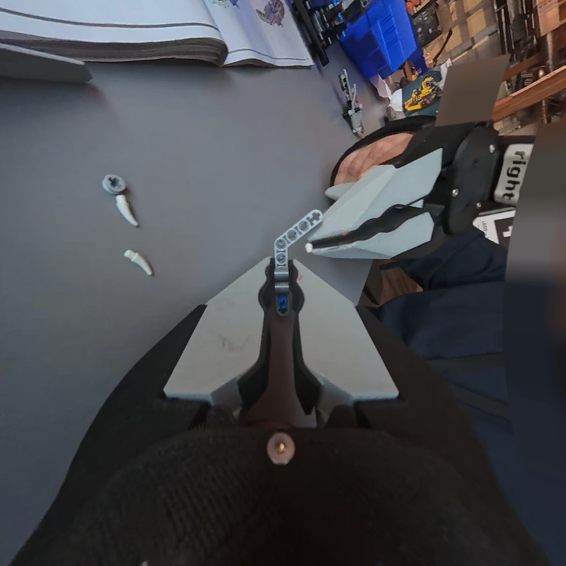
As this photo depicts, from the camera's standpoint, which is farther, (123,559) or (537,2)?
(537,2)

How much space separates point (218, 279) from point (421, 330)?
296 mm

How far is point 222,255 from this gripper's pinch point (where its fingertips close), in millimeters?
37

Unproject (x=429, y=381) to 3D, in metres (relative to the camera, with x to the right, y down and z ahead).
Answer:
(0.041, 0.028, 0.067)

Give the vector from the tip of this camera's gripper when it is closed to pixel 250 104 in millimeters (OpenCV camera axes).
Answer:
(-26, -127, 37)

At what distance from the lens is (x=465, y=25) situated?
14.514 feet

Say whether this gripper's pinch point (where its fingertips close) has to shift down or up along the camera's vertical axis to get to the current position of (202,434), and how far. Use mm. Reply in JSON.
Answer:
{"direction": "down", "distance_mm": 48}

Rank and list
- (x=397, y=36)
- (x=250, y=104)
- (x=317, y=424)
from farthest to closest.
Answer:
(x=397, y=36), (x=250, y=104), (x=317, y=424)

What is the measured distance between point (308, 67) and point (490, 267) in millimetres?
378

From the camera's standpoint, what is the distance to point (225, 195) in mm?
150

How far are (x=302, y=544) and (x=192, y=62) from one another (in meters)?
0.22

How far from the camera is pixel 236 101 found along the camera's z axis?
0.582 feet

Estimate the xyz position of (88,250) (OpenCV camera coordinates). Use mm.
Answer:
(-75, -13, 91)

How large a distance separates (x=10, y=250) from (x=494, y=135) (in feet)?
0.87

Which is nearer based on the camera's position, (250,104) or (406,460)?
(406,460)

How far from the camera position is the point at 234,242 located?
0.15 m

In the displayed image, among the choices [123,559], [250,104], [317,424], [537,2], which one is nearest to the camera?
[123,559]

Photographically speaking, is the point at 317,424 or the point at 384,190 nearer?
the point at 384,190

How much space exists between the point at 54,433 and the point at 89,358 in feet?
0.08

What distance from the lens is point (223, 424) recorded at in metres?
0.06

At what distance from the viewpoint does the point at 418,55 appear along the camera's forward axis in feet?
6.87

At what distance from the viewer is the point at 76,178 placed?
3.67 inches

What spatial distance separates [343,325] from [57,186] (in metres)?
0.12

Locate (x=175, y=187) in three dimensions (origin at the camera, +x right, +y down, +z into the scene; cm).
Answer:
(-5.7, -5.0, 12.5)

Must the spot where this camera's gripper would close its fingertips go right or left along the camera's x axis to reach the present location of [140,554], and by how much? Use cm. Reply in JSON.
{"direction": "left", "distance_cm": 2.2}

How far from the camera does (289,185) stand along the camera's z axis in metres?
0.21

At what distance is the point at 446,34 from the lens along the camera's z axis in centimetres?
411.4
